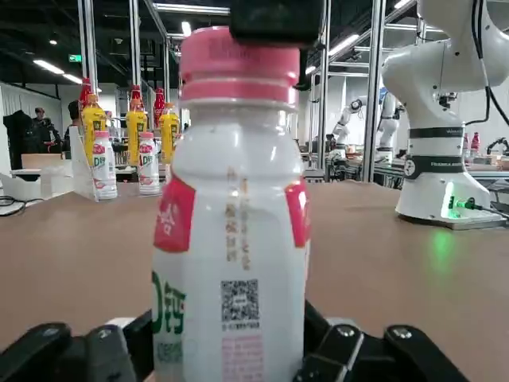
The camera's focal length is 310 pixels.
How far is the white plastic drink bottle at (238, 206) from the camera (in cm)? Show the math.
Physical span ~ 4.9 cm
Edge pixels: (161, 202), (307, 210)
Span in pixels = sqrt((307 - 161)**2 + (210 - 202)**2) = 146 px
Depth = focal length * physical span / span in pixels = 310 * 4.9 / 146 = 10.4 cm
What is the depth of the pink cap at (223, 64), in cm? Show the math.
Physical span ~ 4.0 cm
Edge pixels: (180, 63), (298, 66)
Span in pixels = sqrt((298 - 180)**2 + (66 - 63)**2) = 118 px
Depth = focal length * physical span / span in pixels = 310 * 4.0 / 118 = 10.5 cm
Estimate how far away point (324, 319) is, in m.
0.112
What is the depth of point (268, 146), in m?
0.101
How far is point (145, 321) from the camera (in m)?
0.117
